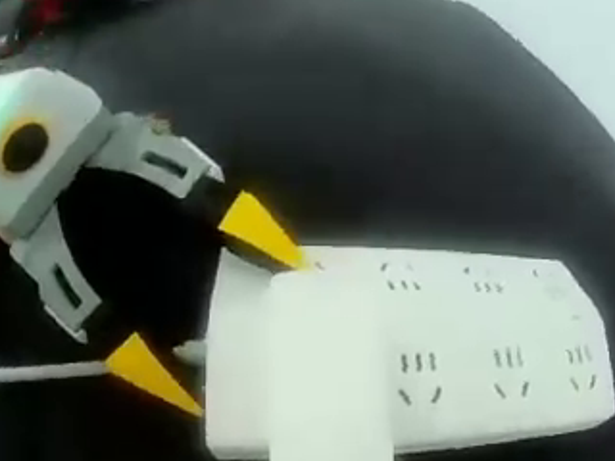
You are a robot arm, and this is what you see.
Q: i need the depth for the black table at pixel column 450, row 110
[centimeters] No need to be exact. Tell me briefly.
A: Looks like 35 cm.
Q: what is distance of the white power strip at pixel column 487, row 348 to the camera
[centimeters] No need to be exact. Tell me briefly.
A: Depth: 17 cm.
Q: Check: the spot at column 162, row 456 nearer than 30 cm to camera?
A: Yes.
